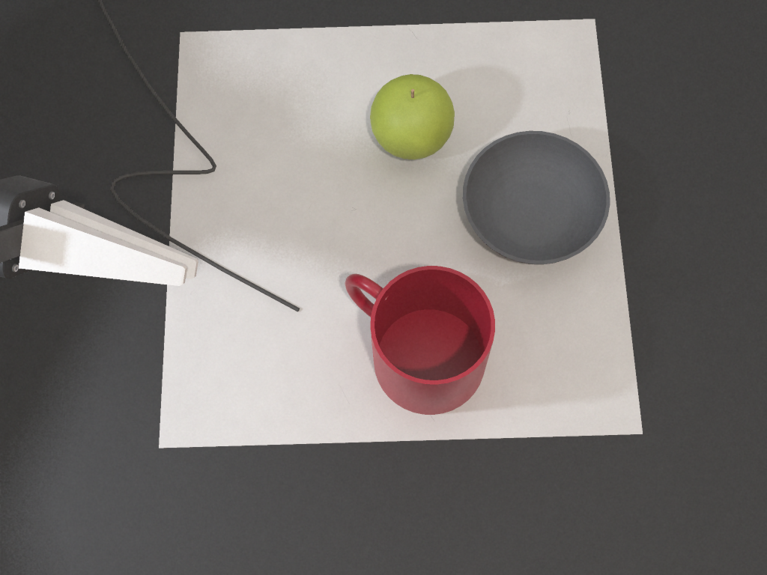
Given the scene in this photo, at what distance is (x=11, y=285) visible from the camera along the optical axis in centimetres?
84.9

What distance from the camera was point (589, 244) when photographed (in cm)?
81.7

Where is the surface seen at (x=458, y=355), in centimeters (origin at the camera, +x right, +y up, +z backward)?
(6.0, -5.5, -81.7)

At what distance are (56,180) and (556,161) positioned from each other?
43.4 centimetres

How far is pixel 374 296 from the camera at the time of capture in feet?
2.477

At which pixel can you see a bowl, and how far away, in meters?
(536, 197), 0.864 meters

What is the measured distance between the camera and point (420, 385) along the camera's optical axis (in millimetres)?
724

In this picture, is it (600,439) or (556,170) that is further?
(556,170)

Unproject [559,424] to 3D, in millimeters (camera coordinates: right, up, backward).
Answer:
(139, -108, -800)

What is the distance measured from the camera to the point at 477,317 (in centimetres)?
78.3

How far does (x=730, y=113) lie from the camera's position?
2.932ft

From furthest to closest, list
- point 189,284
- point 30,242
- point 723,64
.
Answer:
point 723,64 > point 189,284 > point 30,242

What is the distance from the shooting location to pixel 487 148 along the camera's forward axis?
2.784ft

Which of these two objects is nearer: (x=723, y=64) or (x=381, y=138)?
(x=381, y=138)

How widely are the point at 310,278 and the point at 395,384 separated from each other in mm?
143

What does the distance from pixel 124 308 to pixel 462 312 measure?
0.917 ft

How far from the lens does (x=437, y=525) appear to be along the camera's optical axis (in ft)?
2.542

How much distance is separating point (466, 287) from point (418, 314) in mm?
84
